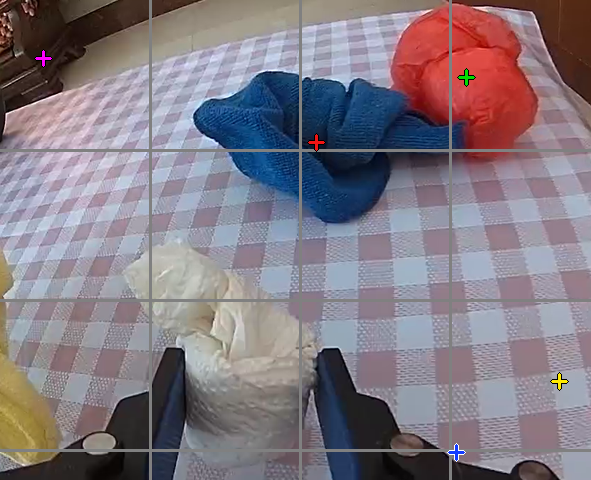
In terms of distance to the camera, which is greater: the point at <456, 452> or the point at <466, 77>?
the point at <466, 77>
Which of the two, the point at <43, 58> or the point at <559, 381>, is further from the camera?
the point at <43, 58>
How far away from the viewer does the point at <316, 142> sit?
20.5 cm
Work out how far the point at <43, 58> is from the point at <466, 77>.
215.4 cm
